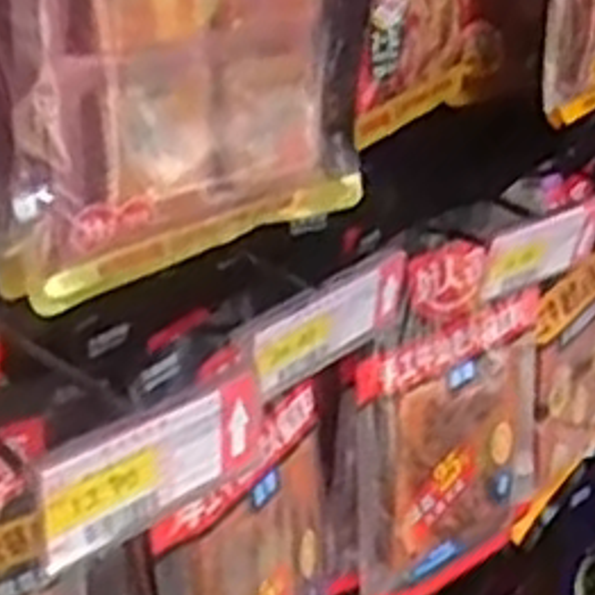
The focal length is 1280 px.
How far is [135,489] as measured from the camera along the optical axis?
450 mm

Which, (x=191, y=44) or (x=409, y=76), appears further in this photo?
(x=409, y=76)

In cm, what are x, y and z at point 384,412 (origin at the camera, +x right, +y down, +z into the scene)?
(5.0, 6.6, 73.2)

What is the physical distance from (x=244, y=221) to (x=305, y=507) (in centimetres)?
18.4

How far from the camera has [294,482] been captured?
70.0 cm

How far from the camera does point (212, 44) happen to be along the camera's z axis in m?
0.56

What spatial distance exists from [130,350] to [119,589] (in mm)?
122

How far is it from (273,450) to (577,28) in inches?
12.06

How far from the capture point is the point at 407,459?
751 mm

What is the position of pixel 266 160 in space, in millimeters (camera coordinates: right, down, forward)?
(-14, -64, 604)

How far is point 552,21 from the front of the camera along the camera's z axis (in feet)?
2.45

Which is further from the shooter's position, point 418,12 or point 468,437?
point 468,437

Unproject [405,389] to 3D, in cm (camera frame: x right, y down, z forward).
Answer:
(6.3, 5.4, 74.2)

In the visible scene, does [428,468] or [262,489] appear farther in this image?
[428,468]

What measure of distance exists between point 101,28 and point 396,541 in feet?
1.23

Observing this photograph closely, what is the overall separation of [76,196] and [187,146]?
5.9 centimetres

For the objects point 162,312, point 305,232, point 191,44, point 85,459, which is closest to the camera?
point 85,459

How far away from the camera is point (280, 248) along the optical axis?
2.357ft

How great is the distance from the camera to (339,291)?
0.58 m

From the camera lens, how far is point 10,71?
19.69 inches

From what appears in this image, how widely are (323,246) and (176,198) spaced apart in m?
0.17

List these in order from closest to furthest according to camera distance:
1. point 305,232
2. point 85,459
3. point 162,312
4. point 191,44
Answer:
point 85,459
point 191,44
point 162,312
point 305,232

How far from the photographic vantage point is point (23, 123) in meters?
0.51
